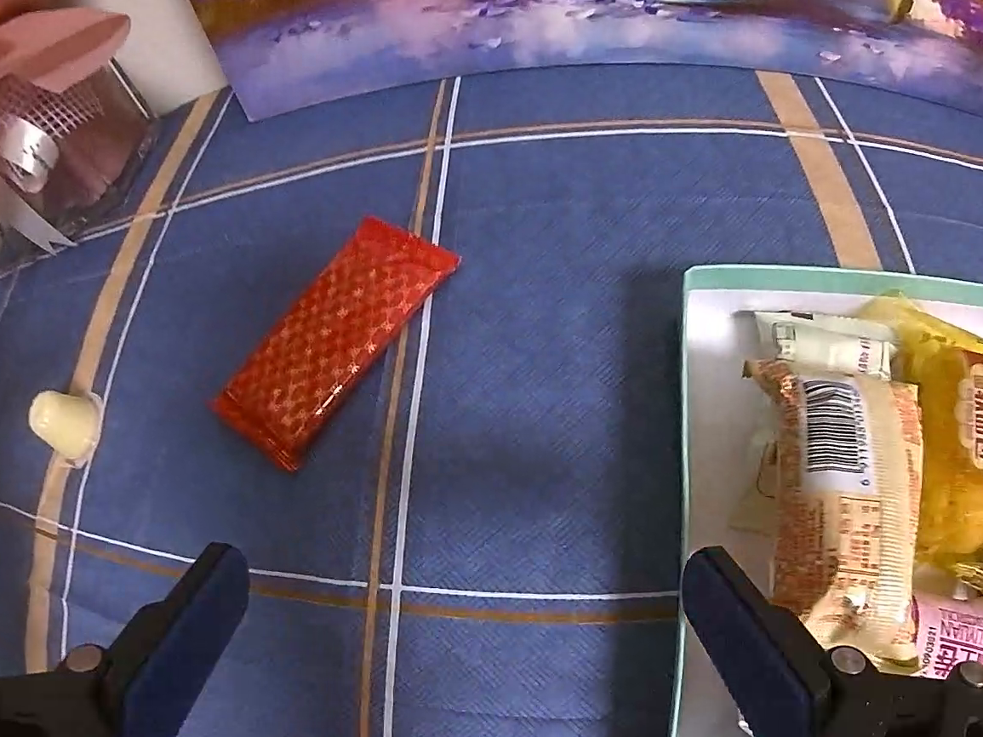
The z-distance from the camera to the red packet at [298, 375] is 0.219 m.
